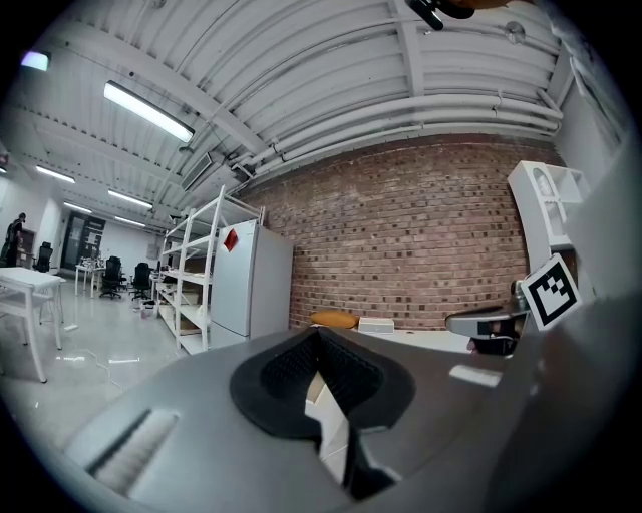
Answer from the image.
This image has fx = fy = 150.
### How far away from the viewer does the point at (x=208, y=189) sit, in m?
I'd say 2.248 metres.

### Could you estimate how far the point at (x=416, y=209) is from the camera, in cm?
Depth: 112.0 centimetres.

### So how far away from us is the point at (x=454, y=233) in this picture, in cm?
95.3 centimetres from the camera.

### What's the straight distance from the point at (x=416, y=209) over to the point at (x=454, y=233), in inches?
Just about 14.5 inches.

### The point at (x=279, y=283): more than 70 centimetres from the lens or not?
Yes

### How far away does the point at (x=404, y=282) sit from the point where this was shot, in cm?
107.5 centimetres.

